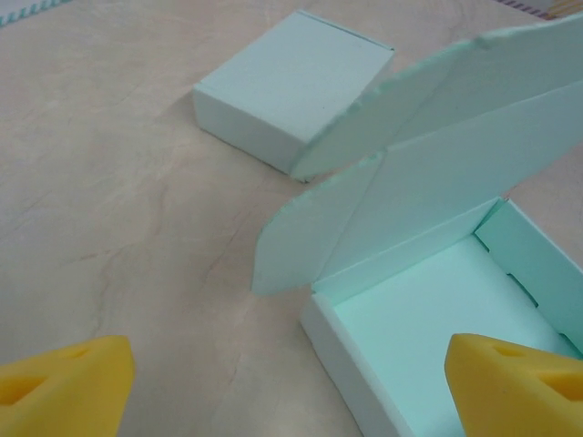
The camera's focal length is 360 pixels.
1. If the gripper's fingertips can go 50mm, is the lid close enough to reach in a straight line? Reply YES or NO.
NO
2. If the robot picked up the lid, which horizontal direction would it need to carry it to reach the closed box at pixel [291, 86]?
left
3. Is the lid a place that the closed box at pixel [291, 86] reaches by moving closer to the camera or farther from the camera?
closer
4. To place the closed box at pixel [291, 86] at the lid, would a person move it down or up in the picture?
down
